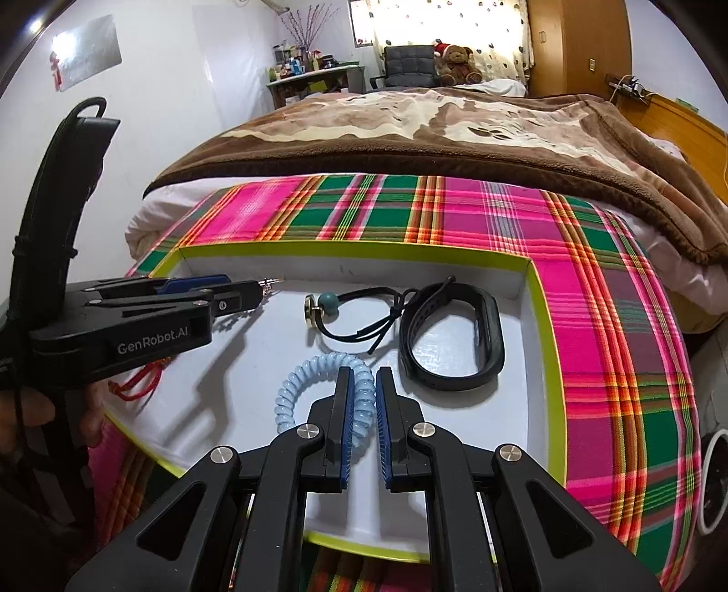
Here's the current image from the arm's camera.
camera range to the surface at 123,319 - 0.071 m.
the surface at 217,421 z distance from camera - 0.132 m.
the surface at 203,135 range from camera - 1.324 m.
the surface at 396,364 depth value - 0.144 m.
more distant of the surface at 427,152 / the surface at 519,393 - The surface at 427,152.
